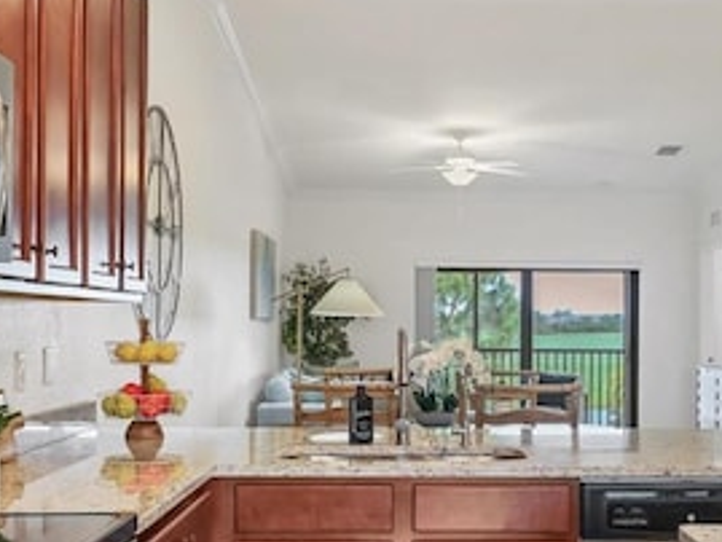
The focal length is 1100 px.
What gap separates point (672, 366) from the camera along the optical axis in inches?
433

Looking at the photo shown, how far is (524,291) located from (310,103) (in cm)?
445

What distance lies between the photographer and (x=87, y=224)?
2.78 metres

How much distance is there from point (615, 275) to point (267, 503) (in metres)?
8.74

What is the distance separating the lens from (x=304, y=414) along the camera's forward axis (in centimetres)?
408

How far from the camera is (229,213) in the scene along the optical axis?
6476 mm

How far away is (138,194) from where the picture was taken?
331 centimetres

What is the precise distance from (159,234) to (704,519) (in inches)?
93.4

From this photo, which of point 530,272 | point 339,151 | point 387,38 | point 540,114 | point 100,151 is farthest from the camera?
point 530,272

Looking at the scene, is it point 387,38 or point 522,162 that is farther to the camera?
point 522,162

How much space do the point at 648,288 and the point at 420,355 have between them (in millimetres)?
7880

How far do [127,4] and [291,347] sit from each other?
7394 millimetres

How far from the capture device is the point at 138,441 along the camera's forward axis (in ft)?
10.0

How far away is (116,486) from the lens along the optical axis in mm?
2482

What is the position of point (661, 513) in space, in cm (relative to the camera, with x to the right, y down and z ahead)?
(82, 66, 292)

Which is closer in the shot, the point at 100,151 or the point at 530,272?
the point at 100,151

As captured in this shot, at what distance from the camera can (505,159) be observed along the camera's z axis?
30.9ft

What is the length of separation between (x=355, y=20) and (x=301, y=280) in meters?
5.14

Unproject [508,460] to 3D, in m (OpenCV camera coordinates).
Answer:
(0.42, 0.54, 3.08)

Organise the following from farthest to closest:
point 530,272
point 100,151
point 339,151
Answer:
point 530,272, point 339,151, point 100,151

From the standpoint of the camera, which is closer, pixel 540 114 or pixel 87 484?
pixel 87 484

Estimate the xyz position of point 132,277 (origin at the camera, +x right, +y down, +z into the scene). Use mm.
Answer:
(-660, 23, 3226)

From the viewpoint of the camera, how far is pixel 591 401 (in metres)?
11.2
